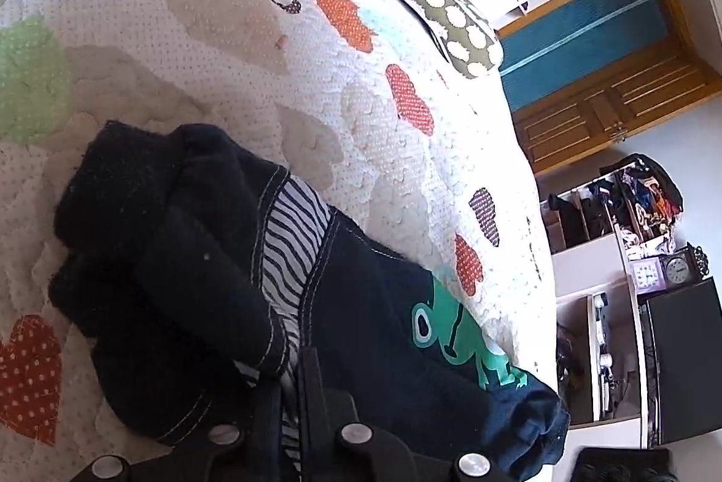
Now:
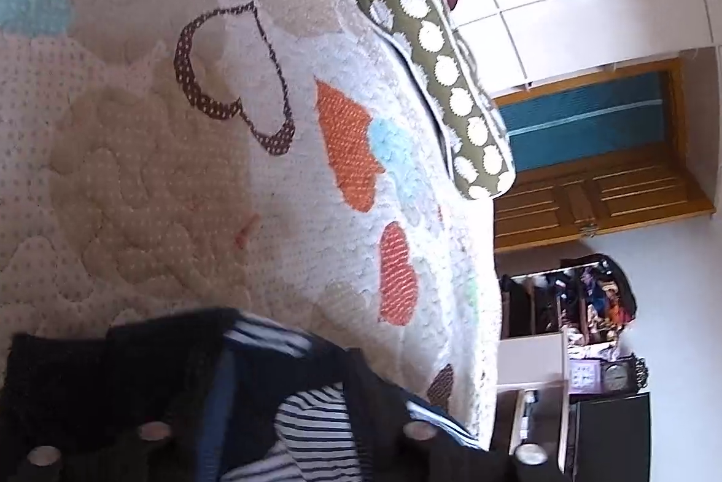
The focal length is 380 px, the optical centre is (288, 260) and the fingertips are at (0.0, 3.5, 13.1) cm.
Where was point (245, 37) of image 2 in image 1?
out of view
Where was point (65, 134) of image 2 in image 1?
out of view
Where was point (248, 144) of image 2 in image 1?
[272, 6]
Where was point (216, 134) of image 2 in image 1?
out of view
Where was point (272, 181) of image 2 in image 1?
[292, 23]
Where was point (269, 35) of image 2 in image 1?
out of view
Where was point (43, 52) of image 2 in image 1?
out of view
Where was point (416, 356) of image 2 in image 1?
[447, 168]
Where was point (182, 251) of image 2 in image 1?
[244, 40]
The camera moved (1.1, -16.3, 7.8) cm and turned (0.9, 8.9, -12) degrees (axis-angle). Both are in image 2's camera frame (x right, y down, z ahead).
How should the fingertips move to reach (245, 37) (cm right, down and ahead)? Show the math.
In image 1: out of view, so can't triangulate
Depth by eye ~ 22.6 cm
Right of the camera ~ -3.0 cm
Down from the camera ~ -15.2 cm
Offset = (right, down, depth) - fingertips = (-3.0, -15.2, 22.6) - (0.0, 3.5, 13.1) = (-3.0, -18.7, 9.5) cm
If I closed now, would that point be between the fingertips? no
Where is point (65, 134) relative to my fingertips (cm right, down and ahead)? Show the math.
In image 1: out of view, so can't triangulate
Depth by eye ~ 12.7 cm
Right of the camera ~ -8.9 cm
Down from the camera ~ -5.0 cm
Offset = (right, down, depth) - fingertips = (-8.9, -5.0, 12.7) - (0.0, 3.5, 13.1) = (-8.9, -8.5, -0.4) cm
If I closed now, would that point be between the fingertips? no
